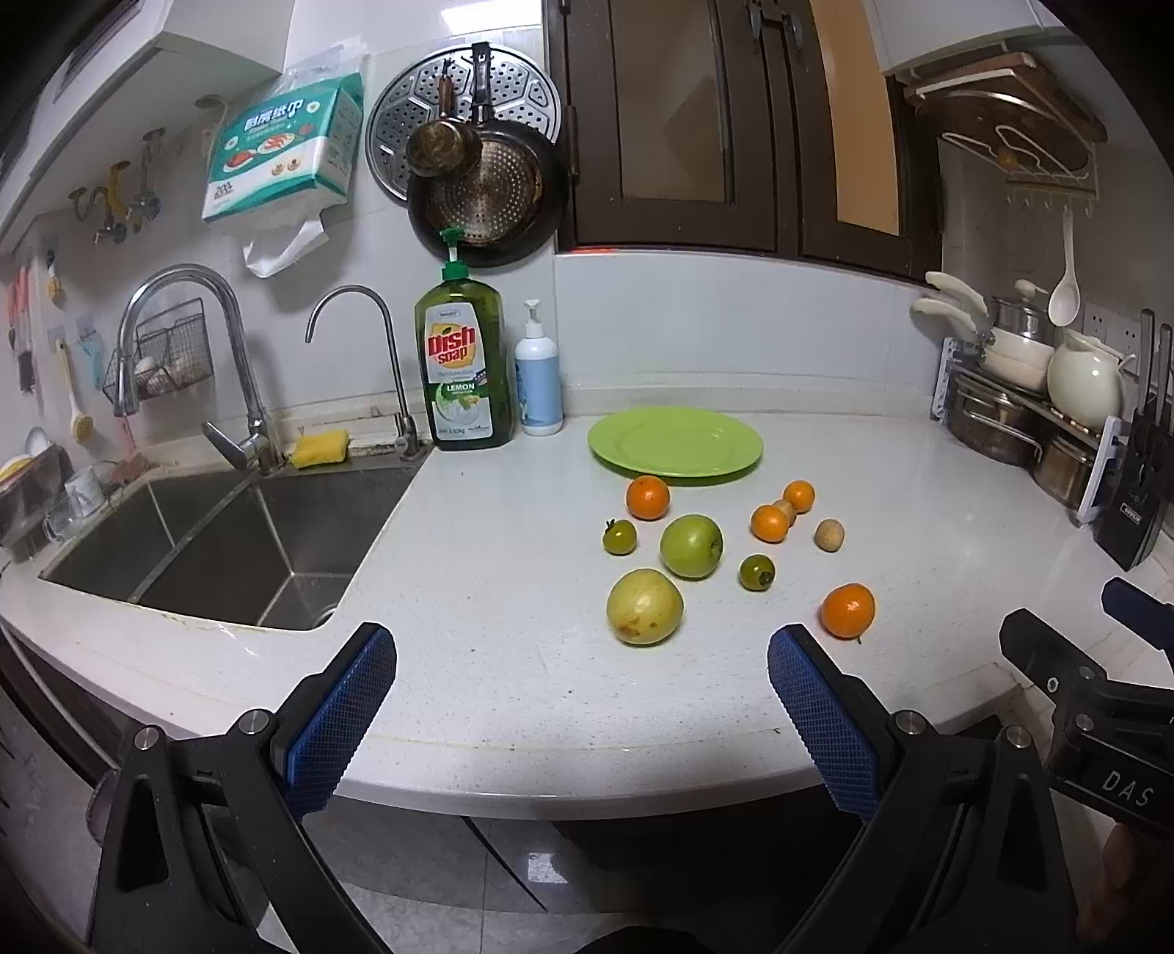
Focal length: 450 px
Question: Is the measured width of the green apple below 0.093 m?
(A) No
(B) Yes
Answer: B

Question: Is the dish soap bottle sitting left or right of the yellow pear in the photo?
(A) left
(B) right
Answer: A

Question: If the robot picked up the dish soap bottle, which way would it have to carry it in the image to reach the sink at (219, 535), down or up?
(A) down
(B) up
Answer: A

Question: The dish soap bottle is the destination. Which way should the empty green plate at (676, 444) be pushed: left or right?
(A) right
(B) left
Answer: B

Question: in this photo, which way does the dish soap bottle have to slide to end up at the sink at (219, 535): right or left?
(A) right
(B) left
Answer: B

